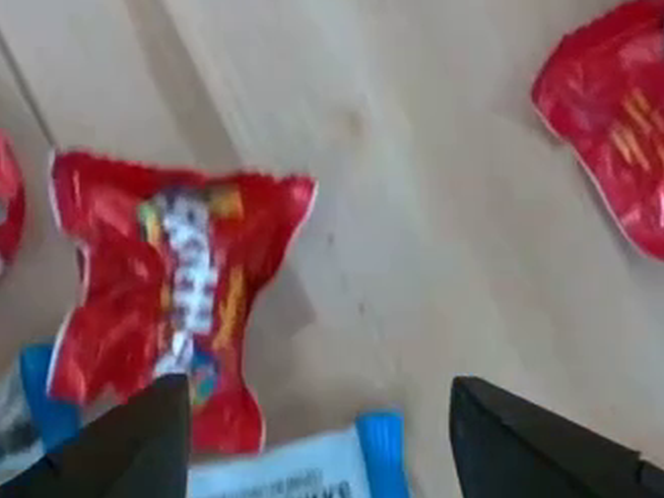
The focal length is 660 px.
Give me the depth of the spot at pixel (524, 49). Report lengths in mm. Roughly is fine. Answer in JSON.

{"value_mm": 208}

How far into the scene is the spot at pixel (189, 326), counting from the camera in mm? Roughly is fine. Answer in JSON.

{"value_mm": 158}

Not the pixel distance, the real one: how far is the spot at pixel (189, 326) from the spot at pixel (279, 480) in mm? Roughly is fine. Answer in JSON.

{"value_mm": 48}

Does the camera see the spot at pixel (600, 328) from a shorter distance than the spot at pixel (9, 322)? Answer in JSON.

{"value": false}

how much farther is the spot at pixel (372, 80) compared to the spot at pixel (279, 480)
Report lengths in mm. Roughly is fine. Answer in JSON.

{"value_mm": 27}

Depth estimate for the spot at pixel (216, 474), please. Report lengths in mm. Roughly is fine. Answer in JSON.

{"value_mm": 163}

Quick check: how far is the spot at pixel (216, 474) from the spot at pixel (600, 328) in mm? Roughly is fine. Answer in JSON.

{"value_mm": 123}

